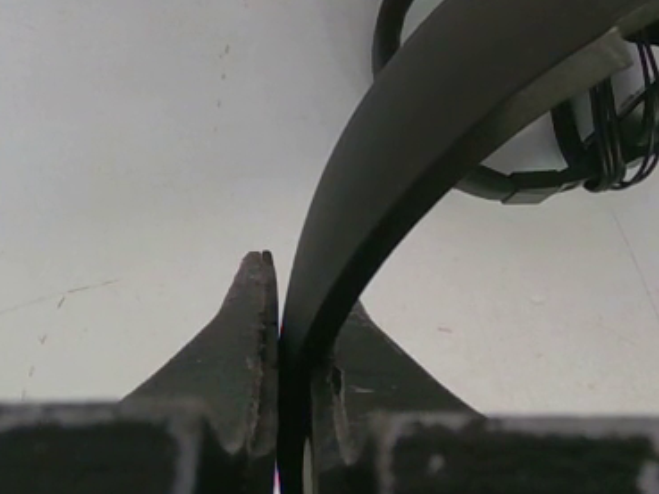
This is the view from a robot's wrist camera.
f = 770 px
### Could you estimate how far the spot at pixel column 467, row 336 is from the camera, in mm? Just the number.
408

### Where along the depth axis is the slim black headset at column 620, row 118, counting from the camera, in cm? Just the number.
38.3

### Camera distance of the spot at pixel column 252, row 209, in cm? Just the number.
39.7

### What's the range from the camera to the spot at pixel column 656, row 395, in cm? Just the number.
42.4

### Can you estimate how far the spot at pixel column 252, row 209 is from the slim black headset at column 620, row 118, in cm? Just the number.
19.2

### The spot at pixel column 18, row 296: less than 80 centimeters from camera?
Yes

